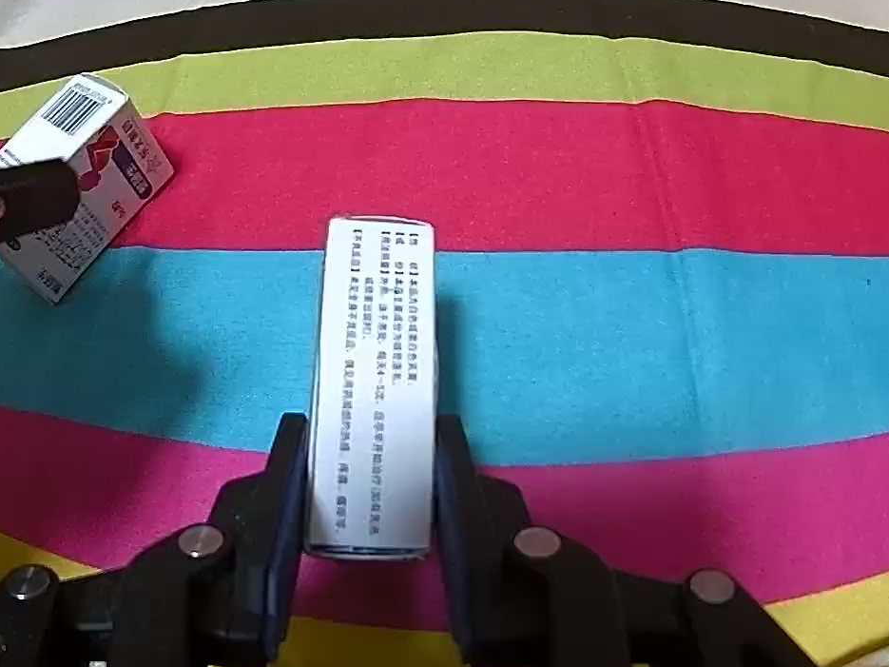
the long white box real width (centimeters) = 2.4
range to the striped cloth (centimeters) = 17.7
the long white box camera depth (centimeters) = 11.4
